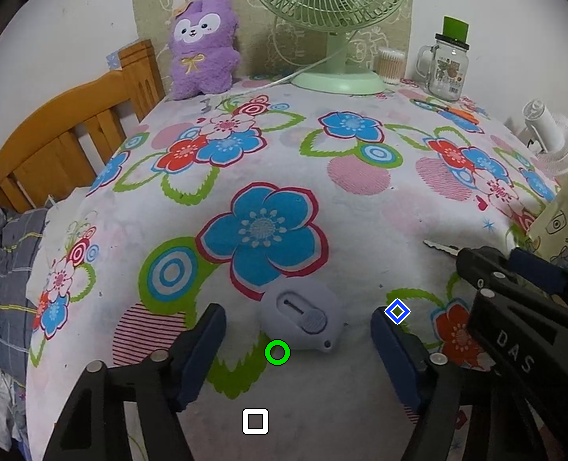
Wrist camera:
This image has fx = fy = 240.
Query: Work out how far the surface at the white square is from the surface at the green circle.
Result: 0.038 m
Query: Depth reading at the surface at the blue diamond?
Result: 0.117 m
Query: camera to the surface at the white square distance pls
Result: 0.086 m
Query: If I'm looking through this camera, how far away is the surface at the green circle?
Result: 0.109 m
